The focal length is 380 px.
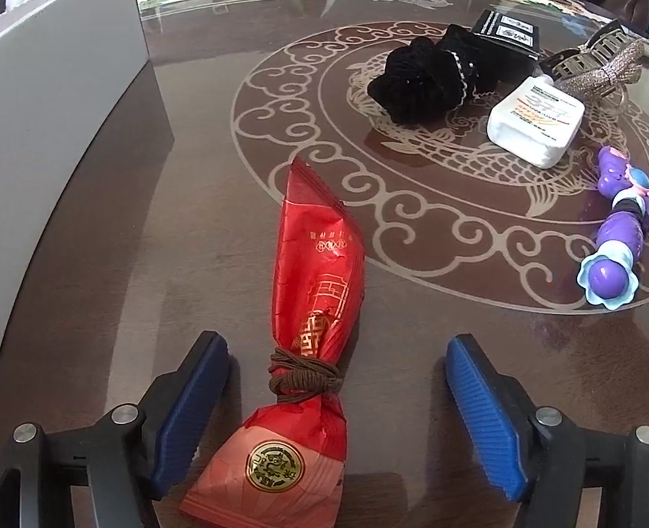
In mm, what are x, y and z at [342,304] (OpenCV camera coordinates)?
(5, 12, 108)

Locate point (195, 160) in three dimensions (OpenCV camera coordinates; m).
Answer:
(-0.070, -0.055, 0.189)

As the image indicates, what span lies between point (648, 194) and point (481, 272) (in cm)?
11.3

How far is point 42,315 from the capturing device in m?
0.134

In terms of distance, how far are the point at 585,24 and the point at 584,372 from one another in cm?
61.8

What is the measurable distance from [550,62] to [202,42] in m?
0.311

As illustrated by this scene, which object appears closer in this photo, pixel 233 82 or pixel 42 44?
pixel 42 44

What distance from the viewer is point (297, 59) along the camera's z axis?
10.25 inches

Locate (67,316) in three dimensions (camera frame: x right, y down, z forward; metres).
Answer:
(-0.111, 0.024, 0.134)

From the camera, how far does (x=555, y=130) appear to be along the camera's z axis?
0.178m

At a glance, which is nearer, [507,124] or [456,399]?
[456,399]

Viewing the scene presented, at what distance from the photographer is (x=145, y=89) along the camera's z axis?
24.6 cm

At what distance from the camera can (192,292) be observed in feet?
0.464

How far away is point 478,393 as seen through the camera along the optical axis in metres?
0.089

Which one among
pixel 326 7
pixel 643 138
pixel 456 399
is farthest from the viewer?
pixel 326 7

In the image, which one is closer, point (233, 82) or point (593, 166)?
point (593, 166)

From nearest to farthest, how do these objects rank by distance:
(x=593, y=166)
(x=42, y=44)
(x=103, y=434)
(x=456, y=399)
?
(x=103, y=434) < (x=456, y=399) < (x=42, y=44) < (x=593, y=166)

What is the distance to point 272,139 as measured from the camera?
7.77 inches

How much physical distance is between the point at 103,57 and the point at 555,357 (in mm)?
319

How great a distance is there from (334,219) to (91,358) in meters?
0.108

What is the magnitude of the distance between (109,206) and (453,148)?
0.615 ft

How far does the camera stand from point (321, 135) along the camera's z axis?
198 millimetres

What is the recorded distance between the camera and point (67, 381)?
4.62 inches
